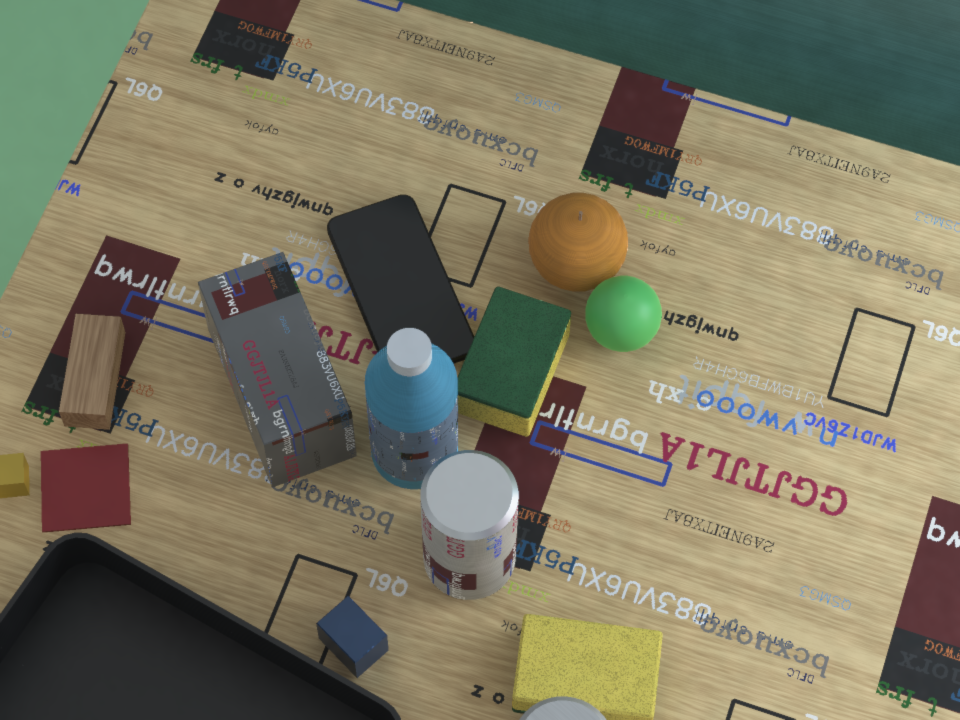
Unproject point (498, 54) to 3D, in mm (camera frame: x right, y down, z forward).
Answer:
(15, -244, 1858)

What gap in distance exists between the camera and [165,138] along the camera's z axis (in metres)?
1.82

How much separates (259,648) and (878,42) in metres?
0.68

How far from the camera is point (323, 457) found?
168.1cm

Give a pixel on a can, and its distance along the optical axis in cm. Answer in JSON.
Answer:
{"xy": [469, 524], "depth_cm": 154.8}

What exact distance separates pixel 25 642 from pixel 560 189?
0.53 metres

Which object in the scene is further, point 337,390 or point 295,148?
point 295,148

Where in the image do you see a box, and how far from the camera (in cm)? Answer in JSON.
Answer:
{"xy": [278, 369], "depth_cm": 164.8}

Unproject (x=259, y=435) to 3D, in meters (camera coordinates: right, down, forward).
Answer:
(-0.155, 0.053, 1.629)

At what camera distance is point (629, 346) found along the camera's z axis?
171.0 cm

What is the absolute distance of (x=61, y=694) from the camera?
1.62 m

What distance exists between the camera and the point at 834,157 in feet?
5.96

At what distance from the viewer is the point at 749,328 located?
1751 mm

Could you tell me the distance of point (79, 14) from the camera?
273.4 cm

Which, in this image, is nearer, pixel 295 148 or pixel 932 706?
pixel 932 706

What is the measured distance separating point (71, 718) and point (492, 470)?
1.124 ft

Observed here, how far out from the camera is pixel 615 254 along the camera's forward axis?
1.72 m

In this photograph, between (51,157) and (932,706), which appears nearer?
(932,706)

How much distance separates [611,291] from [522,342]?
0.07 meters
